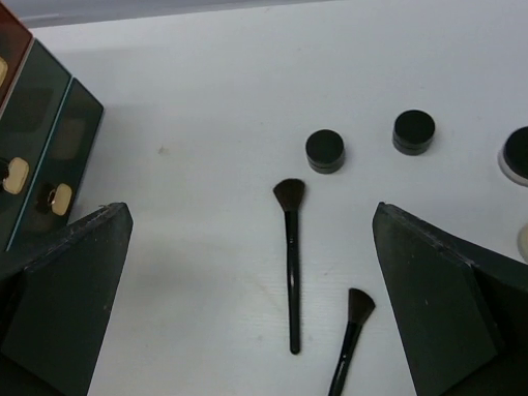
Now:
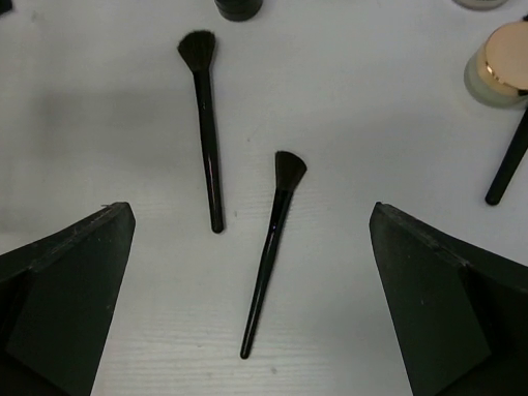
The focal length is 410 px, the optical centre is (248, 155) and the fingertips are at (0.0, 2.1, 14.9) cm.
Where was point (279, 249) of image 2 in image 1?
[347, 379]
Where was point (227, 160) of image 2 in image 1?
[307, 290]
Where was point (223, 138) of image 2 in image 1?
[305, 269]
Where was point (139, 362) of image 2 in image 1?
out of view
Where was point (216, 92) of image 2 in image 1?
[302, 230]
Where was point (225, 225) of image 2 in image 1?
[301, 348]
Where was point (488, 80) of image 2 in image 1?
out of view
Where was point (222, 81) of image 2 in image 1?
[308, 221]
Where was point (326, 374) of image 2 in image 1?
out of view
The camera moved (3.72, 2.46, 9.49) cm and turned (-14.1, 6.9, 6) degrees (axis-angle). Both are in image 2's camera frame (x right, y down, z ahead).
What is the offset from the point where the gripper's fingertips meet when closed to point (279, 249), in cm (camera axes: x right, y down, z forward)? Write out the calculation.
Same point in image 1: (347, 379)
Lens distortion: small, but the parallax is too slight for a reliable depth
Estimated depth ≈ 34.6 cm
Right of the camera = (x - centre x) * depth / focal length = (279 - 248) * 34.6 / 410 = 2.6 cm
Down from the camera = (y - centre y) * depth / focal length = (249 - 155) * 34.6 / 410 = 7.9 cm
From the fingertips = (right, down, depth) - fingertips = (2.6, 7.9, 34.6) - (0.0, 2.1, 14.9) = (2.6, 5.8, 19.7) cm
Between the fingers? no
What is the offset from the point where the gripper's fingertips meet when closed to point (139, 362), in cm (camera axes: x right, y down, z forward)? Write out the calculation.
Same point in image 1: out of view, so can't triangulate
Estimated depth ≈ 34.6 cm
Right of the camera ≈ -9.4 cm
Down from the camera ≈ 17.7 cm
From the fingertips = (right, down, depth) - fingertips = (-9.4, 17.7, 34.6) - (0.0, 2.1, 14.9) = (-9.4, 15.6, 19.7) cm
Between the fingers? no
